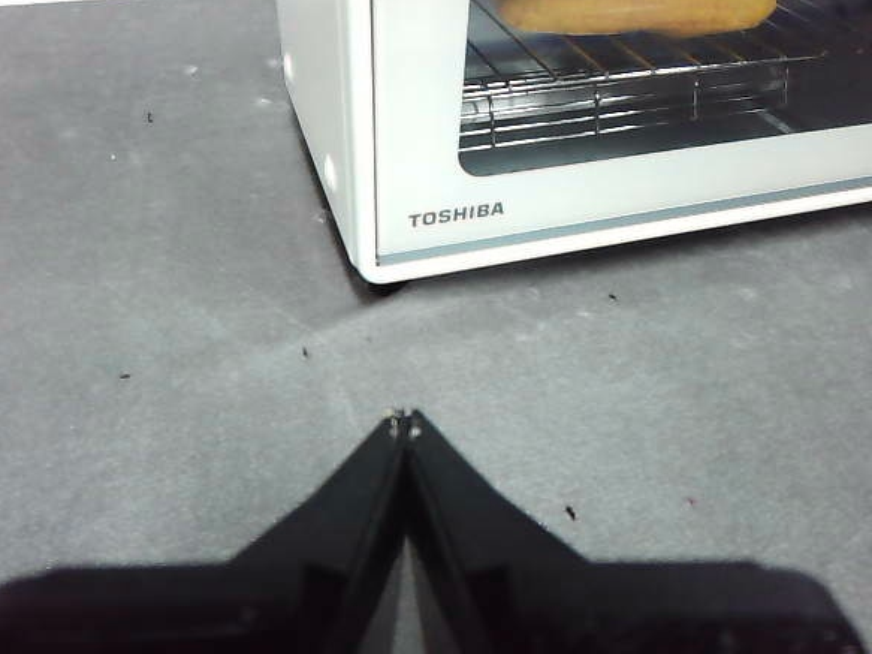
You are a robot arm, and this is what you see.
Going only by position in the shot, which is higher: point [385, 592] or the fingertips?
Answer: The fingertips
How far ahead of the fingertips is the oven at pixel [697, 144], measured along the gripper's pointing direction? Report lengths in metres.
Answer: Roughly 0.188 metres
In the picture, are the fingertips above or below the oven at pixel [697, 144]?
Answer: Below
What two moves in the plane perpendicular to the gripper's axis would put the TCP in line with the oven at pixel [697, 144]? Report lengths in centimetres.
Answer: 12.3 centimetres to the right, 3.0 centimetres up
